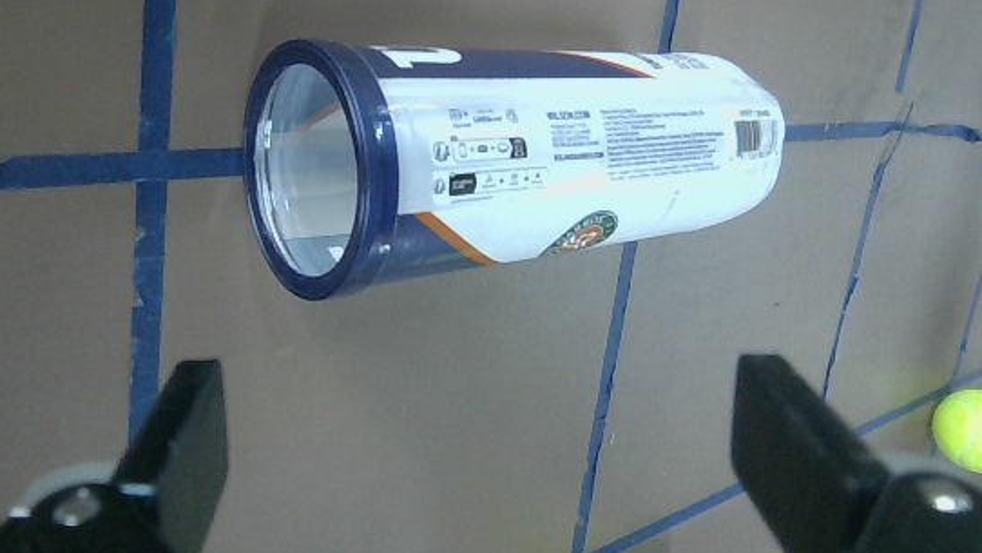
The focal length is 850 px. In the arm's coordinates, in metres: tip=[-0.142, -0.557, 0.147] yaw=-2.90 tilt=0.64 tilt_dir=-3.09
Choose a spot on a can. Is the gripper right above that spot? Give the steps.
Can: at (399, 162)
Where the gripper would land: (192, 175)
Offset right in the picture ≈ 0.033 m
Offset up in the picture ≈ 0.016 m
Picture right, in the arm's axes = (cos(yaw), sin(yaw)) = (cos(-2.90), sin(-2.90)) = (-0.971, -0.239)
Picture up, in the arm's axes = (-sin(yaw), cos(yaw)) = (0.239, -0.971)
Move = offset right × picture right + offset up × picture up = 0.033 × (-0.971, -0.239) + 0.016 × (0.239, -0.971) = (-0.028, -0.023) m
Target = tip + move = (-0.142, -0.557) + (-0.028, -0.023) = (-0.170, -0.580) m
Length of the move = √((-0.028)² + (-0.023)²) = 0.036 m
Lined up (within 0.02 m)? 0.036 ≥ 0.02, so no
